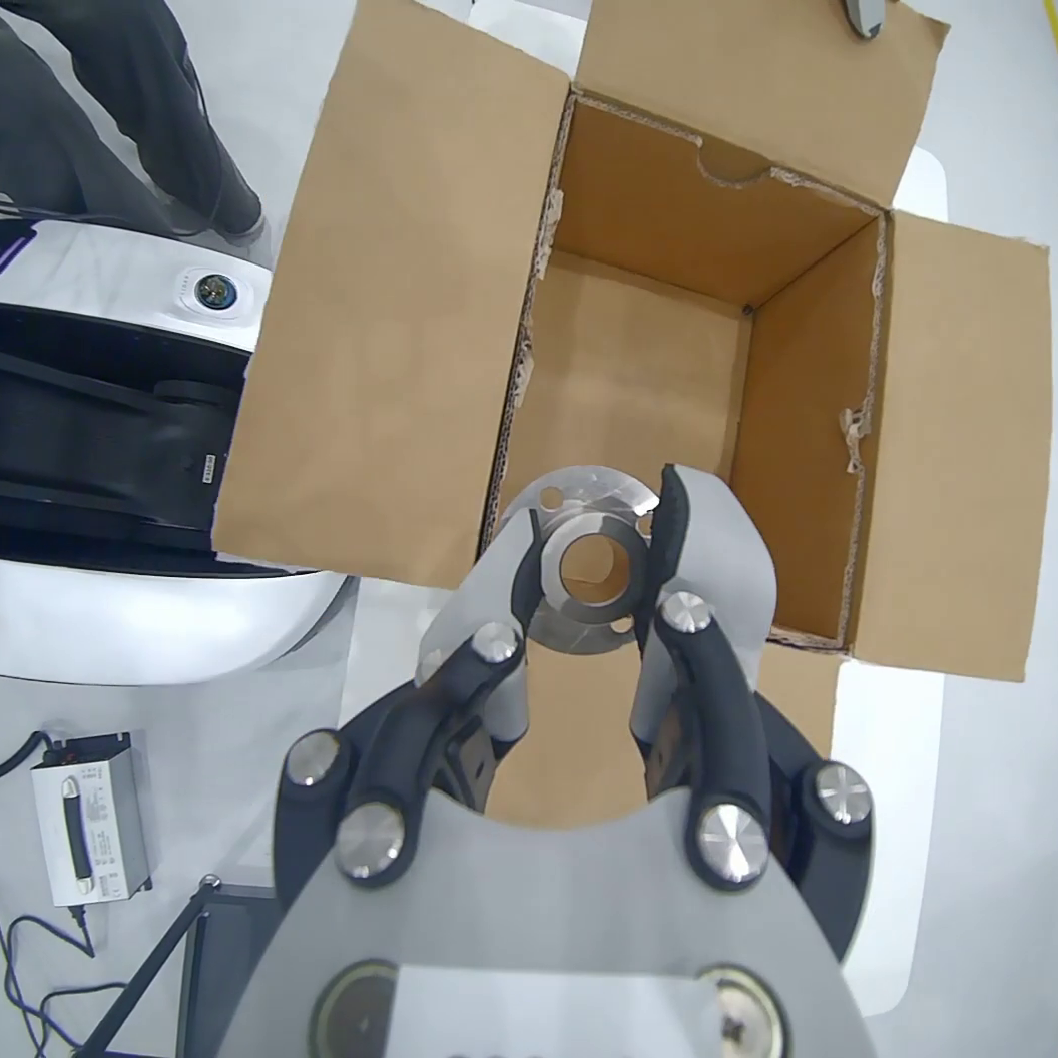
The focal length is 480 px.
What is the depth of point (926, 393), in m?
0.303
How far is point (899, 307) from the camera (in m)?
0.306
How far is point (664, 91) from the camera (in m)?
0.284
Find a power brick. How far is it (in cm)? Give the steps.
Position in the image: (91, 828)
Edge pixels: (78, 740), (101, 901)
Apparent size = √((101 - 78)² + (901 - 740)²) = 163 px
Actual size ≈ 27.0 cm
Depth = focal length · actual size / apparent size = 480 · 27.0 / 163 = 79.5 cm
